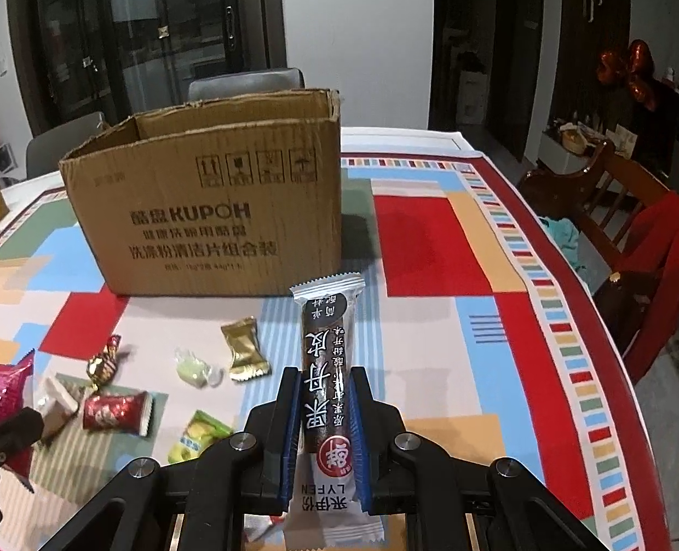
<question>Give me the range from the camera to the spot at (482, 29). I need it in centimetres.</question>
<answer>256.9 cm, roughly.</answer>
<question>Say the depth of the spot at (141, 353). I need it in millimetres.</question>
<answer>The depth is 243 mm.</answer>
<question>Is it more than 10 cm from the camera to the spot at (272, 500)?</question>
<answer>no</answer>
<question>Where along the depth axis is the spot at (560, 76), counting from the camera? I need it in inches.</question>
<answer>Estimated at 65.1 in.</answer>
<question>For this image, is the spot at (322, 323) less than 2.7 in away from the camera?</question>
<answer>no</answer>
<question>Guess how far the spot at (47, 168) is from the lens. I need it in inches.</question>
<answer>That's 28.0 in.</answer>
